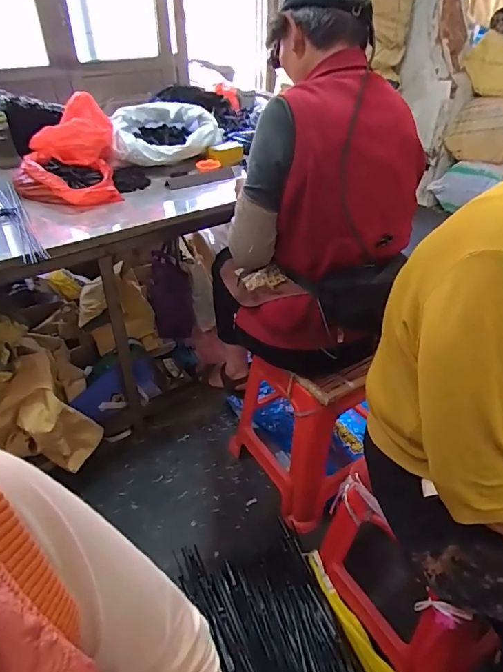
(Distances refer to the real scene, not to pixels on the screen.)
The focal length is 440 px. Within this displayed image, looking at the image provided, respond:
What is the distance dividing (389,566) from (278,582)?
0.967 feet

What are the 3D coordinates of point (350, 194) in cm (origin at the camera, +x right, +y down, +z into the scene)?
(18.5, -26.5, 82.9)

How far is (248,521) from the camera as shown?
1.277 meters

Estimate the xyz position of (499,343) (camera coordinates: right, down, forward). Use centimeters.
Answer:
(26.3, 0.8, 47.1)

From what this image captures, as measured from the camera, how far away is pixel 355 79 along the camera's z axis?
30.69 inches

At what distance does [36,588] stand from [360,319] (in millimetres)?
794

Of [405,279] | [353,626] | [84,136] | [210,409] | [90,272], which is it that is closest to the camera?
[405,279]

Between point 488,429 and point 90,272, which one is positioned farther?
point 90,272

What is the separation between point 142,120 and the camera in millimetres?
1442

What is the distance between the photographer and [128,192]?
1243 millimetres

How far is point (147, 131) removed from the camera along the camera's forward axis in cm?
144.9

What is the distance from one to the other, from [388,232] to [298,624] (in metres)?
0.886

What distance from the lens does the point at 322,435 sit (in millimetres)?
1126

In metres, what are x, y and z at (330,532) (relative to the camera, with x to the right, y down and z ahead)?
(0.182, 0.454, 1.027)

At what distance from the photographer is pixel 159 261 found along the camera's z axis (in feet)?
5.245

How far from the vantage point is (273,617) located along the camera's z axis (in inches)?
39.88

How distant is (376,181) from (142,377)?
87.7cm

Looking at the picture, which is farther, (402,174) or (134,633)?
(402,174)

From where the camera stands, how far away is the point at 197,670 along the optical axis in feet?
1.240

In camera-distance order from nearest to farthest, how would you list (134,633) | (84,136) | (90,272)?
(134,633) → (84,136) → (90,272)

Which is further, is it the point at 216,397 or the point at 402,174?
the point at 216,397

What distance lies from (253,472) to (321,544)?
342mm

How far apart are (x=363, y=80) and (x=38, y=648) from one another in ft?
2.873
